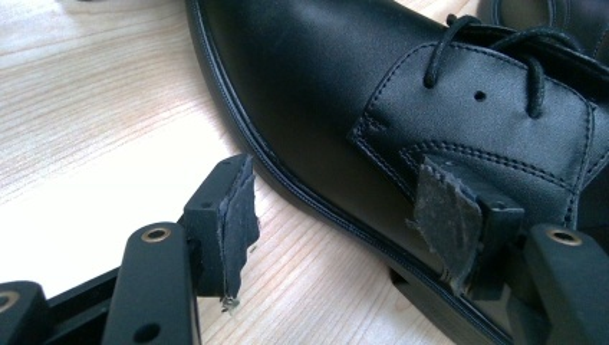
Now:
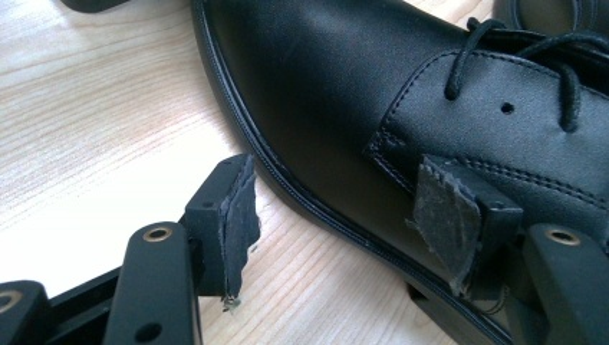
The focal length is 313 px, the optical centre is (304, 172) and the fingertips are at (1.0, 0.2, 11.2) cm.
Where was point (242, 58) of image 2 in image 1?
[233, 47]
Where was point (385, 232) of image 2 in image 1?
[369, 216]
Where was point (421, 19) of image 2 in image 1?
[404, 14]
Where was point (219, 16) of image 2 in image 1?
[212, 6]
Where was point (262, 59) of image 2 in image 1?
[253, 49]
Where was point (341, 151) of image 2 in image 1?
[327, 137]
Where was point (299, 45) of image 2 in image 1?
[288, 35]
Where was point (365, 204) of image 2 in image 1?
[350, 189]
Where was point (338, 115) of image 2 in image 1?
[324, 103]
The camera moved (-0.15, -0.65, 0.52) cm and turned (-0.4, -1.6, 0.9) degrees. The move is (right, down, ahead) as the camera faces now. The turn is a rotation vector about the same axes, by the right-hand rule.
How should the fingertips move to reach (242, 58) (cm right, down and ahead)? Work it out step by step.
Match in image 1: (233, 47)
Lens distortion: small, but the parallax is too slight for a reliable depth
Depth ≈ 13.6 cm
Right of the camera = (x − centre x) × depth ÷ focal length = (242 − 304) × 13.6 ÷ 313 = -2.7 cm
Down from the camera = (y − centre y) × depth ÷ focal length = (58 − 172) × 13.6 ÷ 313 = -5.0 cm
Offset = (right, down, depth) − fingertips = (-2.7, -5.0, 13.6) − (1.0, 0.2, 11.2) = (-3.7, -5.2, 2.4) cm
Would the fingertips close on that exact spot? no
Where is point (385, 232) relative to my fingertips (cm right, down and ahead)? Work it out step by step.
Match in image 1: (369, 216)
Lens distortion: small
Corrected for the turn = (369, 216) rotated by (0.4, 1.6, -0.9) degrees = (379, 213)
Shift in y = 213 − 232 = -19 px
Pixels from centre = 213 − 172 = 41 px
Depth = (focal length × move down − pixels from centre × move ahead) ÷ shift = (313 × (-0.65) − 41 × 0.52) ÷ (-19) = (-203.45 − 21.32) ÷ (-19) = -224.77 ÷ (-19) = 11.8 cm
Right of the camera = (x − centre x) × depth ÷ focal length = (385 − 304) × 11.8 ÷ 313 = 3.1 cm
Down from the camera = (y − centre y) × depth ÷ focal length = (232 − 172) × 11.8 ÷ 313 = 2.3 cm
Offset = (right, down, depth) − fingertips = (3.1, 2.3, 11.8) − (1.0, 0.2, 11.2) = (2.1, 2.1, 0.6) cm
Would the fingertips close on that exact spot? no
